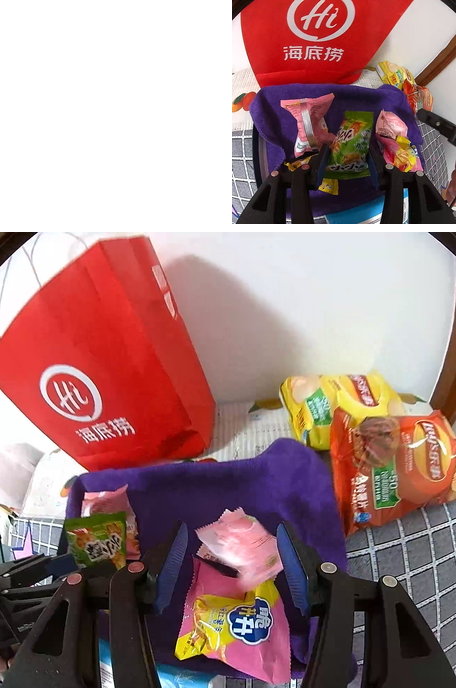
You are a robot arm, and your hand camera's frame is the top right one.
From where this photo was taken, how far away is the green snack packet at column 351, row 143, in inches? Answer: 3.7
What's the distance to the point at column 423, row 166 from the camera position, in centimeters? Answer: 18.0
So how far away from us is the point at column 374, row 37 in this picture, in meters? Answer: 0.134
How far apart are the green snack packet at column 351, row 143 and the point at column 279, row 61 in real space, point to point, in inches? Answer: 6.5
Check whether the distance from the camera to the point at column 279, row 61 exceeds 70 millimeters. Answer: yes
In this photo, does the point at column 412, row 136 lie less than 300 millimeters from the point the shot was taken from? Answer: yes
